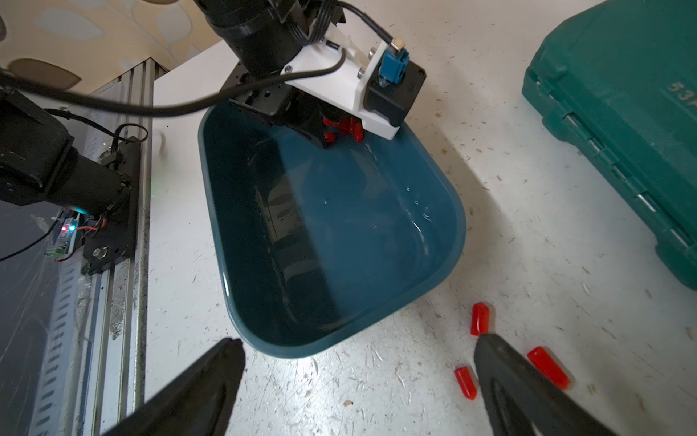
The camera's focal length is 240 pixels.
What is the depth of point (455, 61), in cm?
28.4
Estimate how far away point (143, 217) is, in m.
0.323
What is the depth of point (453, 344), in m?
0.187
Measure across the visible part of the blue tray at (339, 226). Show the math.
Real size ≈ 18.4 cm
Edge pixels: (213, 239), (458, 198)
Size in pixels = sqrt((458 - 213)^2 + (239 - 198)^2) = 248 px
